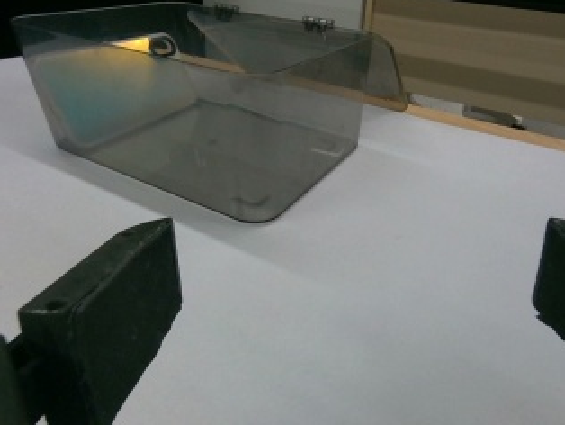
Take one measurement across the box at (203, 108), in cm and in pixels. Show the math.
True span ≈ 25.3 cm
Edges: (35, 87), (358, 129)
Span in the image = √((358 - 35)² + (129 - 87)²) = 326 px
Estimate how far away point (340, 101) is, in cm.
29.1
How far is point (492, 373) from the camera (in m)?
0.18
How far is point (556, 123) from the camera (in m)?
1.28
